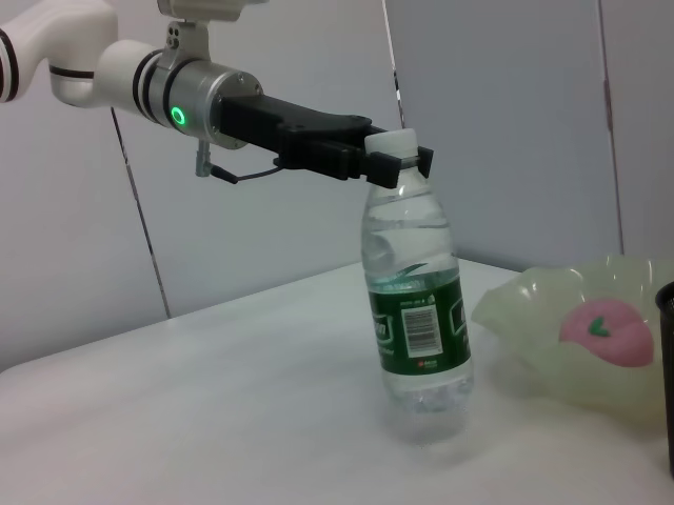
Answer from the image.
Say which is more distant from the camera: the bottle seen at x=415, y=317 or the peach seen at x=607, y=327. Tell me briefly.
Farther: the peach

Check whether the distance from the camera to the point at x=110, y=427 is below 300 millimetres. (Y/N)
N

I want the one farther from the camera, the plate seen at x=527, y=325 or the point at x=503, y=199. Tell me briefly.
I think the point at x=503, y=199.

